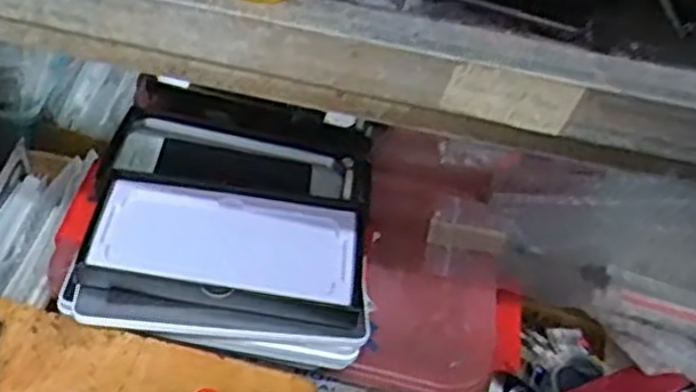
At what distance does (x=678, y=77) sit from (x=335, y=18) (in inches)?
5.21

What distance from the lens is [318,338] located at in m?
0.49

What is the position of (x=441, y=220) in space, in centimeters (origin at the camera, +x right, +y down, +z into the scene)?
(6.7, 2.0, 64.2)

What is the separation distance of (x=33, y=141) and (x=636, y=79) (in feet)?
1.76

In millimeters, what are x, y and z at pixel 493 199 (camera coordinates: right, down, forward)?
(106, 5, 661)

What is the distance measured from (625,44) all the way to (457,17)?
0.222 ft

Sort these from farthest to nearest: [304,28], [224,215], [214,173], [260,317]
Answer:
1. [214,173]
2. [224,215]
3. [260,317]
4. [304,28]

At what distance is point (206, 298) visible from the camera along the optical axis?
0.48 metres

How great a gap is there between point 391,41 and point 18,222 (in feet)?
1.38

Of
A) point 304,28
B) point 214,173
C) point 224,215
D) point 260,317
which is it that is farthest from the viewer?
point 214,173

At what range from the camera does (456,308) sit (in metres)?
0.60

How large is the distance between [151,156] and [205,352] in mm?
192

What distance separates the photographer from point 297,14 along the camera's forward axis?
0.34 meters

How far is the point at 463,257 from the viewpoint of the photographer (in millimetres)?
624

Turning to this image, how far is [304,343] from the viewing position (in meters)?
0.49

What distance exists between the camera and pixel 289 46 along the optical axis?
344 millimetres

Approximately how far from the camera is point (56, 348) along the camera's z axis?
1.510ft

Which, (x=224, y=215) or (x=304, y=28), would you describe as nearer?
(x=304, y=28)

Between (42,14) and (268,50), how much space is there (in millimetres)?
101

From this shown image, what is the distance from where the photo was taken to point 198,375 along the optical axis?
1.551ft

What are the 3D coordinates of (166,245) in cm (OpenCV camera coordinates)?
(-11.6, 3.1, 50.5)

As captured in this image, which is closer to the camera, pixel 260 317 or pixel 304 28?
pixel 304 28

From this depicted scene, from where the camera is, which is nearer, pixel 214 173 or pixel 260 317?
pixel 260 317
